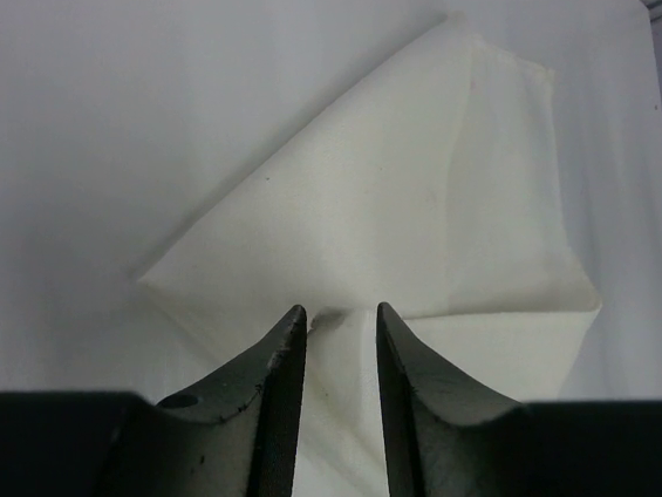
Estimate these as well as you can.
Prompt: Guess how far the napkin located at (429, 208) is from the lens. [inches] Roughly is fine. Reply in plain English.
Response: The estimated depth of the napkin located at (429, 208) from the camera is 10in.

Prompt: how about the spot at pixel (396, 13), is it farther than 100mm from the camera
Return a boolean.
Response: True

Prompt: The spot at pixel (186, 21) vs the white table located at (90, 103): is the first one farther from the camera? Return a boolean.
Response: True

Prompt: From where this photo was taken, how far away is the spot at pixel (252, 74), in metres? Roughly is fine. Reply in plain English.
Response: The z-distance from the camera to the spot at pixel (252, 74) is 0.19m.

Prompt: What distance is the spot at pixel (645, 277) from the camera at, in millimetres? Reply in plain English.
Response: In this image, the depth of the spot at pixel (645, 277) is roughly 470mm.

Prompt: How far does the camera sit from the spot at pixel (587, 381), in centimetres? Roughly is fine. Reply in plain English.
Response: The spot at pixel (587, 381) has a depth from the camera of 36cm.

